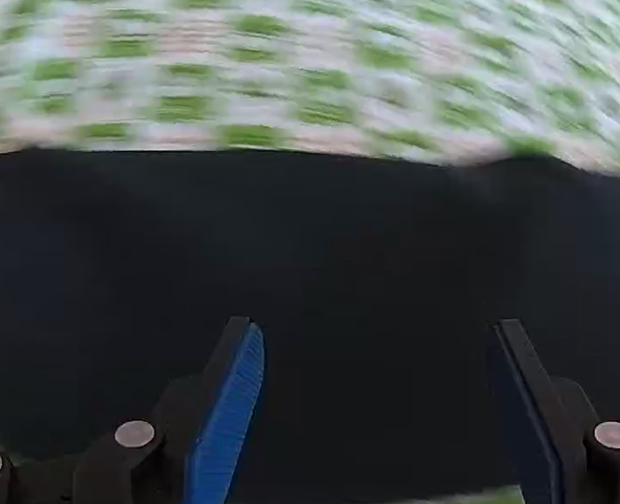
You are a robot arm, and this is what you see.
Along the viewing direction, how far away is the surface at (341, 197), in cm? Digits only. 25.4
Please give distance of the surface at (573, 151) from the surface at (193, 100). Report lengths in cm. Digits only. 23.5
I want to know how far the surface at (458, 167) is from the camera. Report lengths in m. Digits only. 0.270
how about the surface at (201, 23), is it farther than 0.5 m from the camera no
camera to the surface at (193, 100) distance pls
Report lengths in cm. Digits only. 29.2
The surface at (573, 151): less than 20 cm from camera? no
